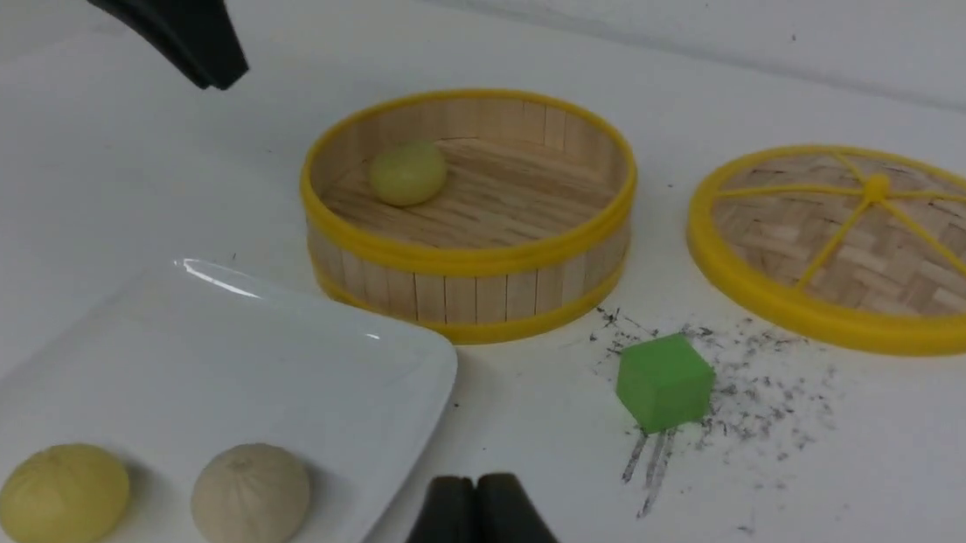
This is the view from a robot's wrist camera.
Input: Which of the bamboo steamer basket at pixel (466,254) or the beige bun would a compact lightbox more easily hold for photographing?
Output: the beige bun
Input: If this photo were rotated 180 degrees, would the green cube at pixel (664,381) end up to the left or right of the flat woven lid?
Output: right
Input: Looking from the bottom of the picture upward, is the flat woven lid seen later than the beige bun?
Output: yes
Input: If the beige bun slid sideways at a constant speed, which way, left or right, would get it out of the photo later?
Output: right
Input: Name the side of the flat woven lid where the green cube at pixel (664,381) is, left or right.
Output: left
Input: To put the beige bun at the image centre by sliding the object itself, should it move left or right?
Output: right
